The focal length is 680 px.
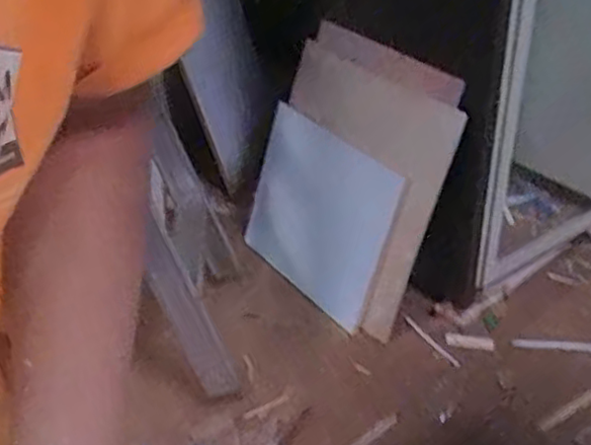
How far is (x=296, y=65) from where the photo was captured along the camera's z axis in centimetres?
182.9

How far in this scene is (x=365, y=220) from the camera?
5.551 feet

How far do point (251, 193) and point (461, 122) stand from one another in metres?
0.692

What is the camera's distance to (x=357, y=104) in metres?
1.716

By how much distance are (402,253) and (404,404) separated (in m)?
0.358

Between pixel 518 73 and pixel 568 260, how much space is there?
0.776 m

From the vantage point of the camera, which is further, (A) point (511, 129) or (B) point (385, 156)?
(B) point (385, 156)

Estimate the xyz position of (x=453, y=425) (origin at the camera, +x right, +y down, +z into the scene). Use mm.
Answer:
(359, 459, 1511)

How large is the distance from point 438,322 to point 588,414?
0.401 metres

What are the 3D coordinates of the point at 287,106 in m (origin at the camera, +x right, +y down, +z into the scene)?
(-0.020, -0.313, 1.847)

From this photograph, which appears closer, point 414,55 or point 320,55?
point 414,55

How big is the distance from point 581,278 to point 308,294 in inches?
30.13

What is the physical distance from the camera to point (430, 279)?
1.685 m

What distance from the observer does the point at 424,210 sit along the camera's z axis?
1.573 meters

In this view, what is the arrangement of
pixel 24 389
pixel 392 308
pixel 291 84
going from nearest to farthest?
pixel 24 389, pixel 392 308, pixel 291 84

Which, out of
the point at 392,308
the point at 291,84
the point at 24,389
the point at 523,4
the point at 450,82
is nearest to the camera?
the point at 24,389

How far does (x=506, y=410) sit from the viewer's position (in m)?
1.529

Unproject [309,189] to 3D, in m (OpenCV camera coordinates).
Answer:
(0.037, -0.090, 1.829)

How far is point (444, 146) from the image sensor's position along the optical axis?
59.40 inches

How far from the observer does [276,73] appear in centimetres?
186.3

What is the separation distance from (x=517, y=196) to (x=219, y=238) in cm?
92.2

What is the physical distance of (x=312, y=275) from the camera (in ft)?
5.962

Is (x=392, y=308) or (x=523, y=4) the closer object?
(x=523, y=4)
